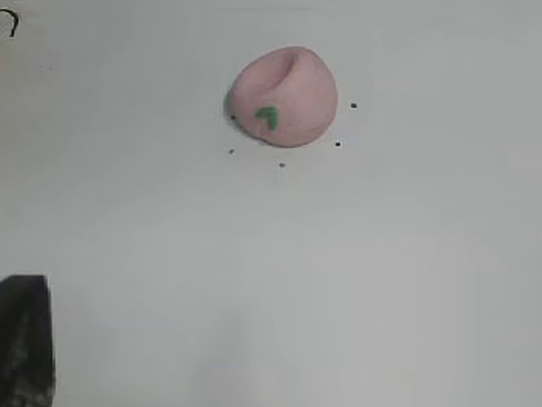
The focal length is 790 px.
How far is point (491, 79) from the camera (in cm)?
53.0
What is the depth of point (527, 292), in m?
0.419
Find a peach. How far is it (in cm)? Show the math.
Location: (282, 97)
Opposite edges: (250, 135), (323, 61)
Apparent size = √((323 − 250)² + (135 − 61)²) = 104 px
Physical size ≈ 6.3 cm
Distance from the camera = focal length × physical size / apparent size = 790 × 6.3 / 104 = 47.9 cm
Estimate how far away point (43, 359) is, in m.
0.117
